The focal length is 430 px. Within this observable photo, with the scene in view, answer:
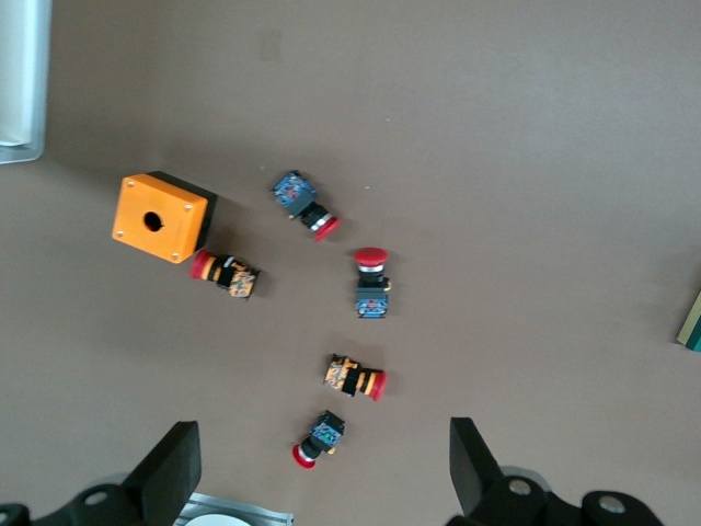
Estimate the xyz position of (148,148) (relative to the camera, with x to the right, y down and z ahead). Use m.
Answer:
(-0.234, -0.136, 0.480)

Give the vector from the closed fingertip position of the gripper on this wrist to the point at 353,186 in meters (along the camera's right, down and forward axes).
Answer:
(0.009, -0.152, 0.310)

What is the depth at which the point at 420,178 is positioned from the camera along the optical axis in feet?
1.524

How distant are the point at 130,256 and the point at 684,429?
736 millimetres

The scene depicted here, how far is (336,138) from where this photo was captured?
18.05 inches

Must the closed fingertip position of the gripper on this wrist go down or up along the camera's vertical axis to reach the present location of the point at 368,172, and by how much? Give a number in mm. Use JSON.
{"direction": "up", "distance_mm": 167}

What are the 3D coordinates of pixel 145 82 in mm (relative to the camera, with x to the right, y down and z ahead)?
(-227, -201, 457)

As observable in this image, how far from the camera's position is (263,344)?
553mm

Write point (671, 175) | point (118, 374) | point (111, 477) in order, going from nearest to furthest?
1. point (671, 175)
2. point (118, 374)
3. point (111, 477)

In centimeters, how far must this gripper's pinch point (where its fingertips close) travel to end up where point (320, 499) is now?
55.2

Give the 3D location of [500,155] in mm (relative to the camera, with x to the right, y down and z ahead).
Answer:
(155, -120, 450)

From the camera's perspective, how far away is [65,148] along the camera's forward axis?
489mm

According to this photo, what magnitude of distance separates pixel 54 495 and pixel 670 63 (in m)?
1.011

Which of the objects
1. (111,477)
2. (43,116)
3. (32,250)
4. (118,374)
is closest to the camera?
(43,116)

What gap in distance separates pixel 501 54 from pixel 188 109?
332mm

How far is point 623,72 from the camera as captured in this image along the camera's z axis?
414 mm

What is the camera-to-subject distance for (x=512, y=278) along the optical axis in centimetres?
49.4

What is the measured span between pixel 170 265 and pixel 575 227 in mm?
480

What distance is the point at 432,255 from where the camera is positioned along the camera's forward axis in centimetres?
49.3

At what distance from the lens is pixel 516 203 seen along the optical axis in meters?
0.465

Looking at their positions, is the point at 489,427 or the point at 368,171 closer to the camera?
the point at 368,171

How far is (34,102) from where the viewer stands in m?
0.462

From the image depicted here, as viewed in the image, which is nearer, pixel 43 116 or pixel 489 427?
pixel 43 116

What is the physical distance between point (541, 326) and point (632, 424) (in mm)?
193

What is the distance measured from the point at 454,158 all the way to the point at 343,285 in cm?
19.3

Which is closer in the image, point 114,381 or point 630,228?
point 630,228

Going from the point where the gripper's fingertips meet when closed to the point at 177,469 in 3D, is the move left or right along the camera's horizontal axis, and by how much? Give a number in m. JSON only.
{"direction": "left", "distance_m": 0.044}
